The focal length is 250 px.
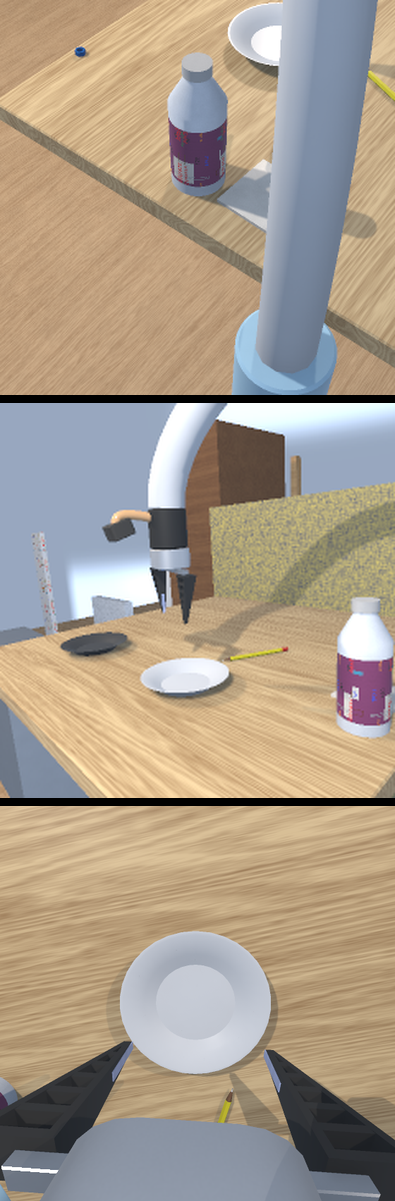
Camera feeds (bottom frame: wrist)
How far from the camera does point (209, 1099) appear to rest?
0.970ft

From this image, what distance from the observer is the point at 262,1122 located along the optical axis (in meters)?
0.308

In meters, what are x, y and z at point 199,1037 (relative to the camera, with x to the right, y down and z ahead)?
(0.002, 0.037, 0.265)

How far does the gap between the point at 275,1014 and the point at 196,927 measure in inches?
4.78

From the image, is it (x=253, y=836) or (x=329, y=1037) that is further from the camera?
(x=329, y=1037)

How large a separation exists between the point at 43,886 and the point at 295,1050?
0.982 feet

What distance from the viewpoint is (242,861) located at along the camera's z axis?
21.4cm

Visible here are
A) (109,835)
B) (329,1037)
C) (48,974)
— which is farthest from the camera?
(329,1037)

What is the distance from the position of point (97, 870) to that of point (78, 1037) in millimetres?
168

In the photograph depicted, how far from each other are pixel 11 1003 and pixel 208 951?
0.211m

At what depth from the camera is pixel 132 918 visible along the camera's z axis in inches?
9.03

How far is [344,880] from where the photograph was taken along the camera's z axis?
0.220 metres

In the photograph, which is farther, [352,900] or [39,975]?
[39,975]

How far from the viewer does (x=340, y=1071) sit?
0.931ft

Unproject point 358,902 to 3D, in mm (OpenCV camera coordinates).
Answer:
(148, -92, 225)

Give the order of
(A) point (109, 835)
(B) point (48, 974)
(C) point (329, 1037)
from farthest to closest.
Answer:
(C) point (329, 1037), (B) point (48, 974), (A) point (109, 835)

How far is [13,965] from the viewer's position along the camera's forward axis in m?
0.243

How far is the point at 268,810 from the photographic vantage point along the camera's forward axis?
7.97 inches

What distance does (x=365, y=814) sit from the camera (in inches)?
8.02

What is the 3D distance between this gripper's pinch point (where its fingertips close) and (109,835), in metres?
0.196

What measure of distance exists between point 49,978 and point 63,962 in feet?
0.075

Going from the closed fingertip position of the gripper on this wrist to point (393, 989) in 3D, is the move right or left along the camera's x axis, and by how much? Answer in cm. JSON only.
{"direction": "right", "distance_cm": 20.1}

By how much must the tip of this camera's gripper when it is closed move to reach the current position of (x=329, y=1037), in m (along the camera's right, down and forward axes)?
(0.144, 0.011, 0.127)

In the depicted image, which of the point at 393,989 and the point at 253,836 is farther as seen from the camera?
the point at 393,989

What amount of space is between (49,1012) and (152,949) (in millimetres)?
137

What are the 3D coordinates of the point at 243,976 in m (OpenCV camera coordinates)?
(0.044, -0.025, 0.235)
